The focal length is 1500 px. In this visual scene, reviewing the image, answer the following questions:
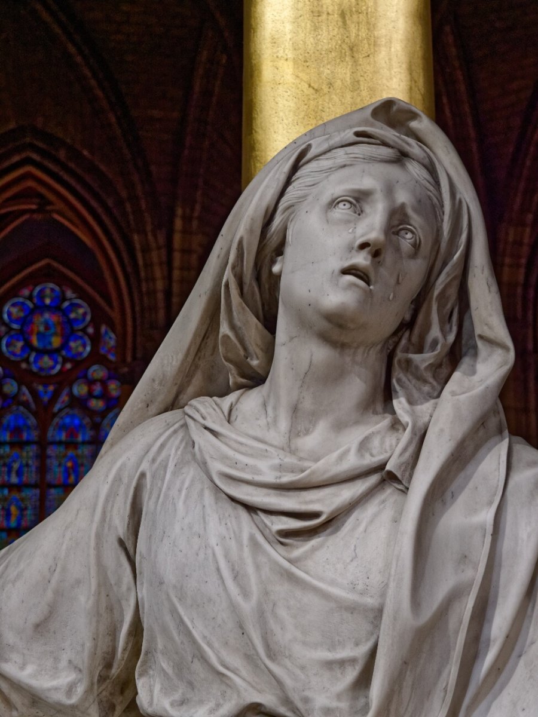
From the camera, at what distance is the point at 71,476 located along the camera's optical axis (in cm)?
1138

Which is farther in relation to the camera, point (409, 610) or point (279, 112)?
point (279, 112)

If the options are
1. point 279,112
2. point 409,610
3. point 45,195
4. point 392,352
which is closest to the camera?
point 409,610

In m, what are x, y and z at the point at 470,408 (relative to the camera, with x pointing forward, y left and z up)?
(2.70, -0.36, -0.09)

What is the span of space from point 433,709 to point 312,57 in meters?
1.74

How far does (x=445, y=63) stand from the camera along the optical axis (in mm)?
10586

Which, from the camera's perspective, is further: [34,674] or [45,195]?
[45,195]

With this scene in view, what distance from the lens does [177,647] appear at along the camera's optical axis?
2641 mm

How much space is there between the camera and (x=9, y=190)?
11062 mm

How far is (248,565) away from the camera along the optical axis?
103 inches

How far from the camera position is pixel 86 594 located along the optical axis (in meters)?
2.79

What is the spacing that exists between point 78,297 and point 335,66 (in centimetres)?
854

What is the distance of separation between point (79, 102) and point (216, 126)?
102 cm

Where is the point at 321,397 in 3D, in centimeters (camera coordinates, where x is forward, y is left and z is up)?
(284, -10, -7)

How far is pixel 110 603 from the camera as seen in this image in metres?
2.78

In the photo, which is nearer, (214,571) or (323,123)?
(214,571)

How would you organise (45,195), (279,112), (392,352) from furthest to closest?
1. (45,195)
2. (279,112)
3. (392,352)

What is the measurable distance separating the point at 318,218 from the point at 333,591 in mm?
729

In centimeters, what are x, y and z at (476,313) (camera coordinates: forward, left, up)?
(285, -40, 8)

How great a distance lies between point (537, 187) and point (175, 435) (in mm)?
7960

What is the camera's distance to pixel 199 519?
2.71 metres

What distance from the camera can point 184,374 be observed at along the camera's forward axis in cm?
304

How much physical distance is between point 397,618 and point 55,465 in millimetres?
9174
